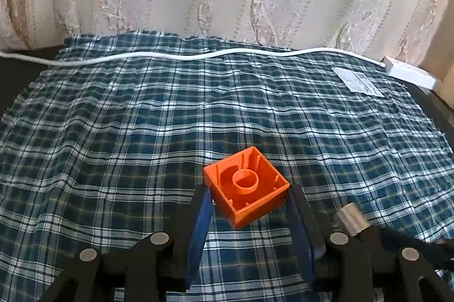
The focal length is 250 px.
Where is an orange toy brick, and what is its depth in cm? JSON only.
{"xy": [247, 186], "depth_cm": 12.2}
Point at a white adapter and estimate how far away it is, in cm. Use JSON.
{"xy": [411, 71], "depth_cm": 45.5}
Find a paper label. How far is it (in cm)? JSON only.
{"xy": [361, 81], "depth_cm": 39.7}
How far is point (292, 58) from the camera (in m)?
0.408
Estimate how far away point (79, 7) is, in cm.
30.1
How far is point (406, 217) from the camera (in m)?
0.190
